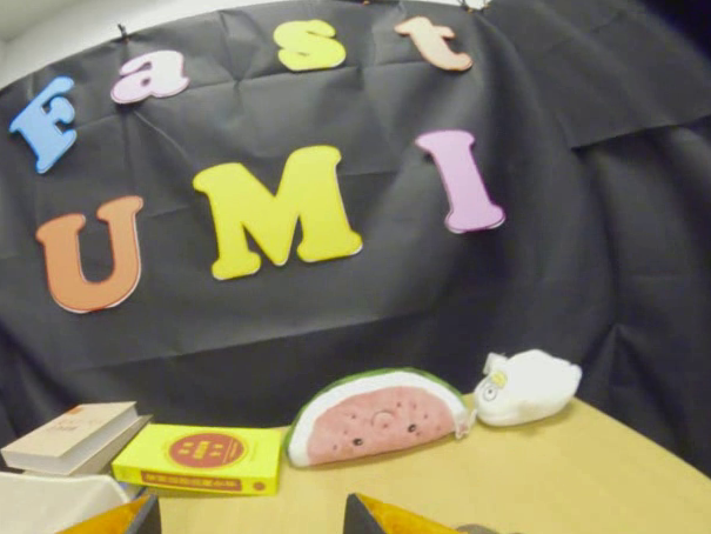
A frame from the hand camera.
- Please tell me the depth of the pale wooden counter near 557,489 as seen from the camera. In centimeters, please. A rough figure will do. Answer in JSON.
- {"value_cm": 36}
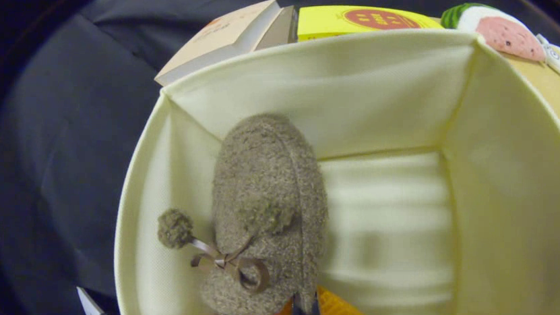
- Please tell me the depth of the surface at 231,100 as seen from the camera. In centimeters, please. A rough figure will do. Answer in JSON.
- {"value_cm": 13}
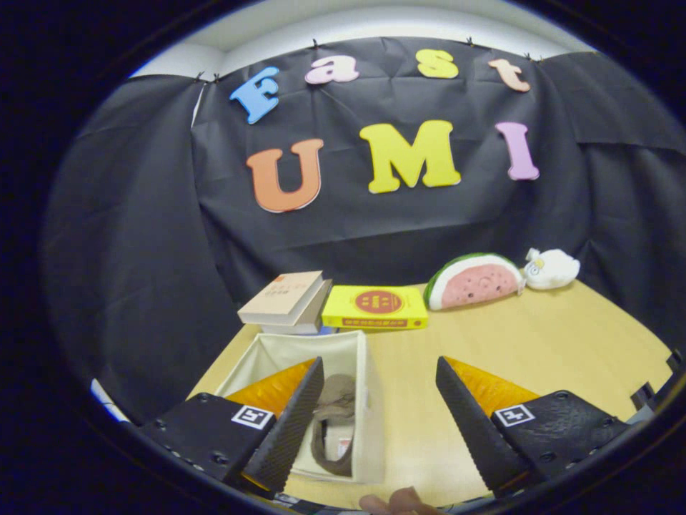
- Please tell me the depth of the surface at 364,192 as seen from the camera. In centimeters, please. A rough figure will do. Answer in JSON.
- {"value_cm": 85}
